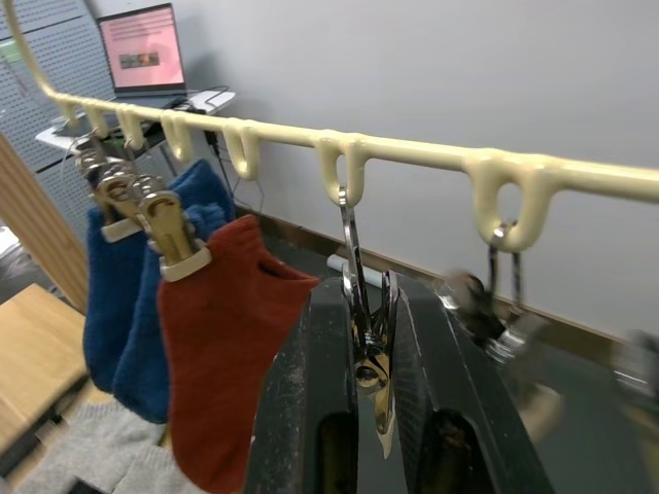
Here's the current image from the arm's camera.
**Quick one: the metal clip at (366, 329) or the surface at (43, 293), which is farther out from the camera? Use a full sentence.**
Comparing the metal clip at (366, 329) and the surface at (43, 293), the more distant object is the surface at (43, 293).

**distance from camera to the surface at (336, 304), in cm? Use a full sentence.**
The camera sees the surface at (336, 304) at a depth of 8.2 centimetres.

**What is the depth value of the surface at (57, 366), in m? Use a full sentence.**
Seen from the camera, the surface at (57, 366) lies at a depth of 0.413 metres.

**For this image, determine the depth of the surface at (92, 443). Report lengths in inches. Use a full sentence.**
The distance from the camera to the surface at (92, 443) is 12.9 inches.

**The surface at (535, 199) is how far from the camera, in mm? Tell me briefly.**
The depth of the surface at (535, 199) is 91 millimetres.

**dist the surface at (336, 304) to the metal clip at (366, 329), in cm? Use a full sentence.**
The estimated distance from the metal clip at (366, 329) to the surface at (336, 304) is 1.5 centimetres.

